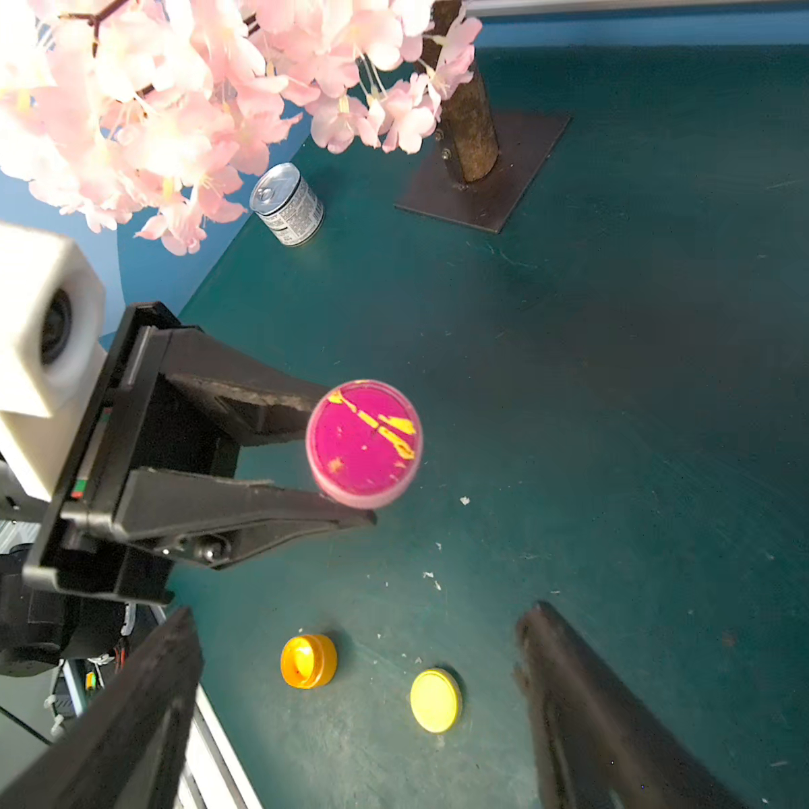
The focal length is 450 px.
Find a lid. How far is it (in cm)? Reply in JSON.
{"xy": [365, 443], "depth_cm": 13.2}
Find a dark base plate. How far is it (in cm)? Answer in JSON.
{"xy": [499, 200], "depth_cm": 46.8}
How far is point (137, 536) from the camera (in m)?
0.13
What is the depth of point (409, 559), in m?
0.36
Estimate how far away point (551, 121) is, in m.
0.48
